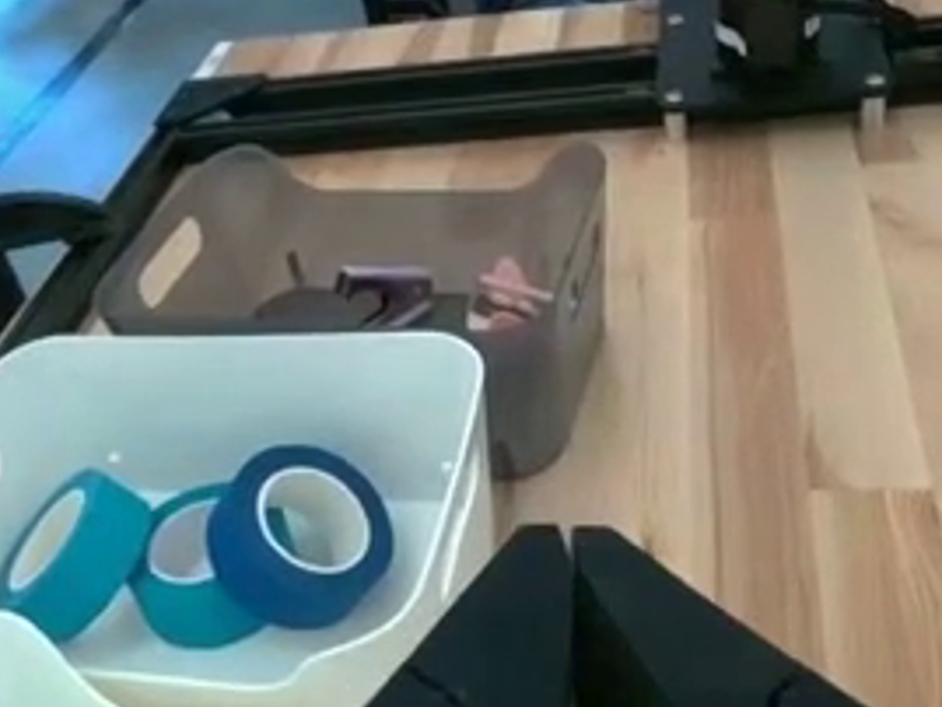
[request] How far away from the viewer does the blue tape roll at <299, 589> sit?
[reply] ~37.6 cm
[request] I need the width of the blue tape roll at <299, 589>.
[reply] ~5.9 cm
